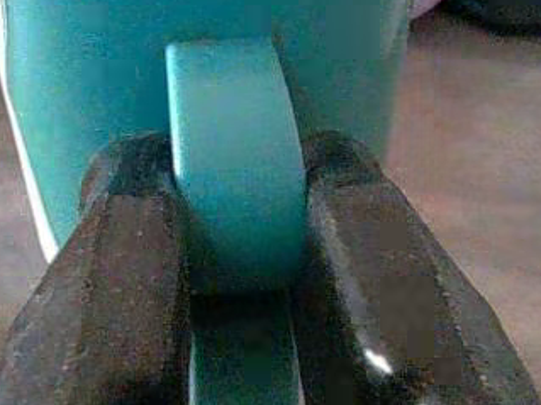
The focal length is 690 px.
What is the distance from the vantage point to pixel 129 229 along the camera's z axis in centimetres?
6.9

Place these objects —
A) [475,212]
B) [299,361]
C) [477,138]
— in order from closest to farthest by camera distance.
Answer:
[299,361]
[475,212]
[477,138]

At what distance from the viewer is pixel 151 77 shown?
0.311 ft

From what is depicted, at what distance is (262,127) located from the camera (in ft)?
0.263

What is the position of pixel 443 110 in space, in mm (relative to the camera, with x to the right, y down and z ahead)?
(84, -45, 342)

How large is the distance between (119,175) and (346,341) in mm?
34

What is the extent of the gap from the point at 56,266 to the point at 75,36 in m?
0.040

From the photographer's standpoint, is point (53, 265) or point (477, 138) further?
point (477, 138)

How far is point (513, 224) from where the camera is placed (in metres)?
0.269

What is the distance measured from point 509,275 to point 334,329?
193mm

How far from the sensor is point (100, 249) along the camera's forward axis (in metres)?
0.067

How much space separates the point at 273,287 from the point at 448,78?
314 millimetres

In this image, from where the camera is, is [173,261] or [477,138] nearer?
[173,261]

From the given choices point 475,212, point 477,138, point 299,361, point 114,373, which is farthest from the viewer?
point 477,138

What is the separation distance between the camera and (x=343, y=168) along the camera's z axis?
82 mm

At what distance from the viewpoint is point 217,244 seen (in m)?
0.076

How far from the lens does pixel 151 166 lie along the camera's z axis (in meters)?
0.082

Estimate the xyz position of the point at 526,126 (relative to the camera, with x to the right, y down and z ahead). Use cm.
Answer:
(12.1, -3.7, 33.6)

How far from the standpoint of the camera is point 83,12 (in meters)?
0.090

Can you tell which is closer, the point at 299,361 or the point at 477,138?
the point at 299,361

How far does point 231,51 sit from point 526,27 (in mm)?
388

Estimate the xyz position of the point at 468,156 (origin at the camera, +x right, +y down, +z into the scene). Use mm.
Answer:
(85, -20, 306)
